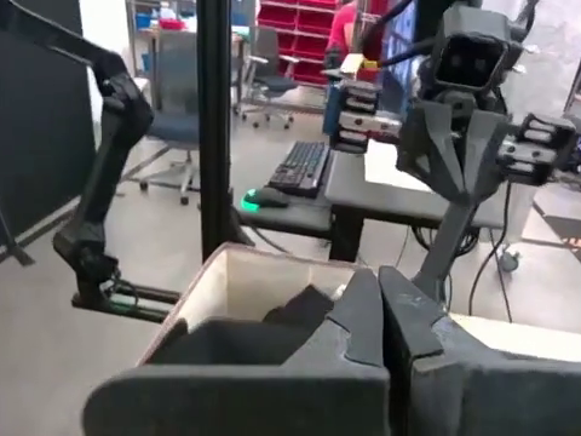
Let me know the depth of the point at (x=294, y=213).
Approximately 102.0 cm

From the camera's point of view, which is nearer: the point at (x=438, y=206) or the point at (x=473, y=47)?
The point at (x=473, y=47)

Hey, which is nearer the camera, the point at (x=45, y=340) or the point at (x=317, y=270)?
The point at (x=317, y=270)

